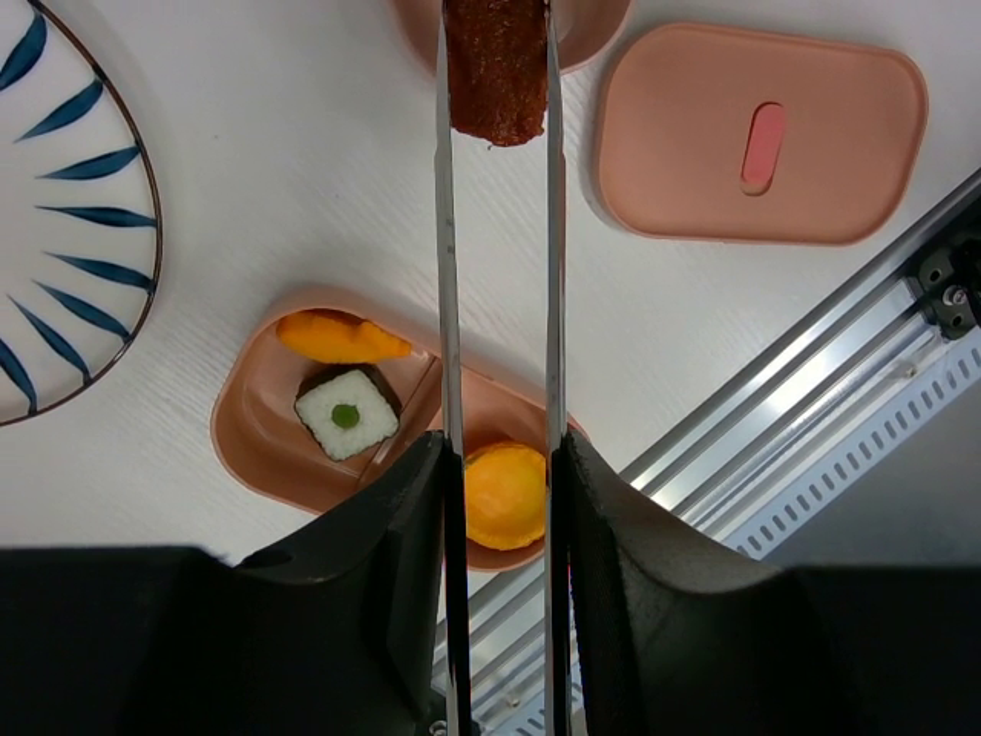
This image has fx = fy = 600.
[request] Give your best guess for how wide the lid at x=741, y=134 is. Roughly is fine.
[reply] Approx. 10 cm
[request] Give your best guess for how wide the rice roll at x=345, y=410 is. Roughly is fine.
[reply] Approx. 4 cm
[request] From the camera's point of view, which is nearer: the lid at x=741, y=134 or the striped plate at x=80, y=207?
[reply] The striped plate
